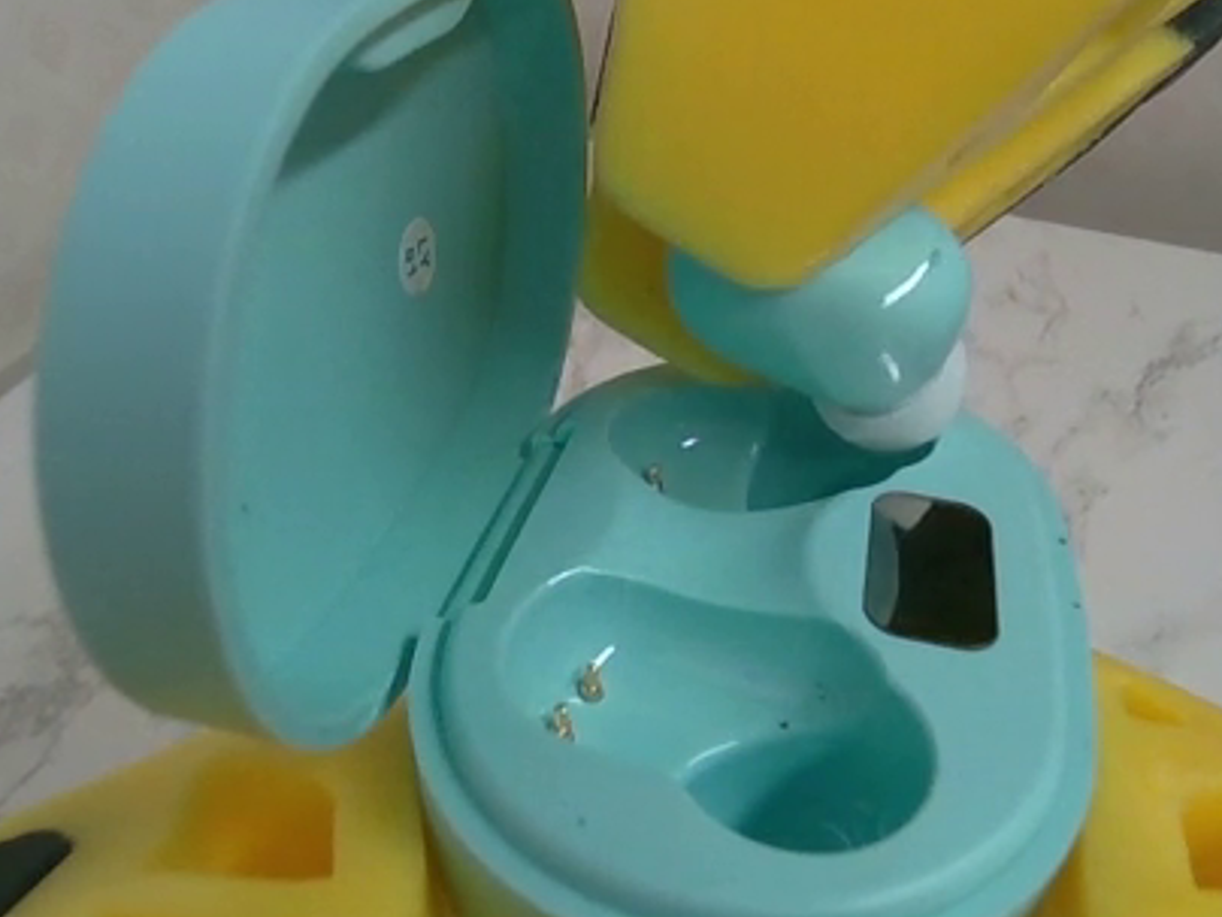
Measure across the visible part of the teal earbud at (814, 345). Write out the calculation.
Physical size: about 1.6 cm
Endpoints: (729, 361), (965, 319)
Apparent size = sqrt((965 - 729)^2 + (361 - 319)^2) = 240 px
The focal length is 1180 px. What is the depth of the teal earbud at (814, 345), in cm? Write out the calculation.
Distance from the camera = focal length * physical size / apparent size = 1180 * 1.6 / 240 = 7.9 cm
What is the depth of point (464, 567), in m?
0.075
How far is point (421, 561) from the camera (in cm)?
7.6
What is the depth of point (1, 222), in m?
0.583
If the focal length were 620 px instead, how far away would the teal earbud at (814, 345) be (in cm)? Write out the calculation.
Distance from the camera = focal length * physical size / apparent size = 620 * 1.6 / 240 = 4.1 cm
